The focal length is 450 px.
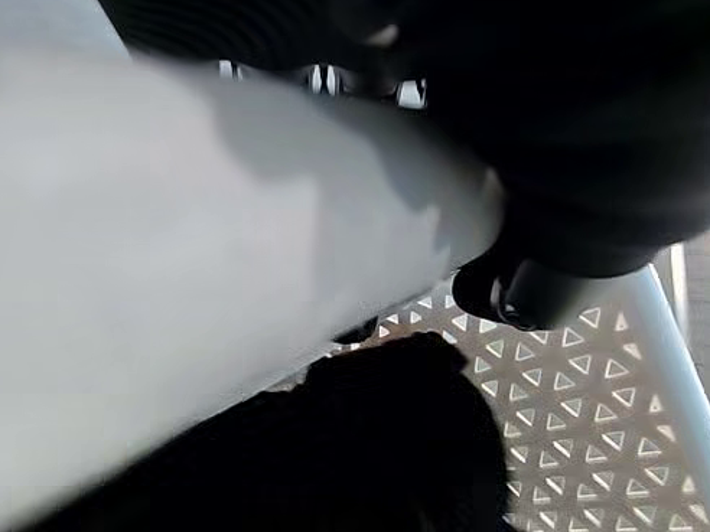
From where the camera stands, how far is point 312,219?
0.201 ft

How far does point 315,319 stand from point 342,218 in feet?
0.052

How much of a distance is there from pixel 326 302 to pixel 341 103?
29mm

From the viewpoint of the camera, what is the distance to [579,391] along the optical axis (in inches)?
6.73

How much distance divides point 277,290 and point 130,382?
0.021 m

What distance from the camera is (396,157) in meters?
0.071

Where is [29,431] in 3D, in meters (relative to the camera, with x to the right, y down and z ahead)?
(-0.032, 0.016, 0.043)

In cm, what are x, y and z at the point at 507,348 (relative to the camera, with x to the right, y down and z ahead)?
(6.1, 3.3, 18.0)

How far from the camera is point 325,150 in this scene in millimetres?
62

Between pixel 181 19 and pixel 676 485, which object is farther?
pixel 676 485

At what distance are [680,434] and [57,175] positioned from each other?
190 millimetres

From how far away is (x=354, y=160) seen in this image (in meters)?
0.065

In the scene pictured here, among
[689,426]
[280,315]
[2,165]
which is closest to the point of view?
[2,165]

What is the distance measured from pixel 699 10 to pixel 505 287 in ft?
0.190

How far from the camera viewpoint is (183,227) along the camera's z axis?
5.0cm

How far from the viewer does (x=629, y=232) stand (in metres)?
0.067

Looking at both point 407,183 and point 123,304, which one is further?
point 407,183

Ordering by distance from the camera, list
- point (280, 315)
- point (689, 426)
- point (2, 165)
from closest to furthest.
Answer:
point (2, 165) → point (280, 315) → point (689, 426)

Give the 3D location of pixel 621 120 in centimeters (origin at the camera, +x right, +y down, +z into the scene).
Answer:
(3.0, -1.6, 5.4)

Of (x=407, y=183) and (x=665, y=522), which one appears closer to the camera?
(x=407, y=183)

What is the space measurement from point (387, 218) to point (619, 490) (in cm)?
16.1

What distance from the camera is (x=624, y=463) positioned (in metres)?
0.165

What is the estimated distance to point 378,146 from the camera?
0.226ft
